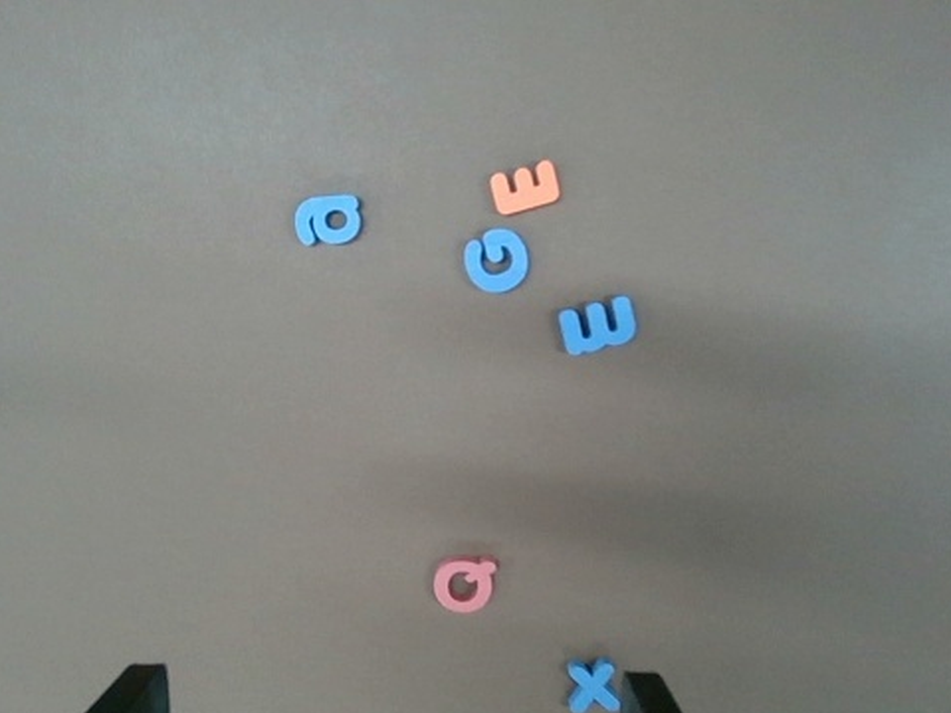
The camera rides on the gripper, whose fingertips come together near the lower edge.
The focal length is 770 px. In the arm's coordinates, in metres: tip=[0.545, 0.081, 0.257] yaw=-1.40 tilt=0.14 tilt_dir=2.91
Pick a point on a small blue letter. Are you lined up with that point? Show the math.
Small blue letter: at (316, 212)
Where the gripper would land: (450, 430)
Gap right in the image ≈ -0.066 m
Gap up in the image ≈ 0.117 m
Image right, in the arm's axes = (cos(yaw), sin(yaw)) = (cos(-1.40), sin(-1.40)) = (0.170, -0.985)
Image up, in the arm's axes = (-sin(yaw), cos(yaw)) = (0.985, 0.170)
Move = gap right × image right + gap up × image up = -0.066 × (0.170, -0.985) + 0.117 × (0.985, 0.170) = (0.104, 0.085) m
Goal = tip + move = (0.545, 0.081) + (0.104, 0.085) = (0.649, 0.166) m
Length of the move = √(0.104² + 0.085²) = 0.134 m
Lined up (within 0.02 m)? 0.134 ≥ 0.02, so no
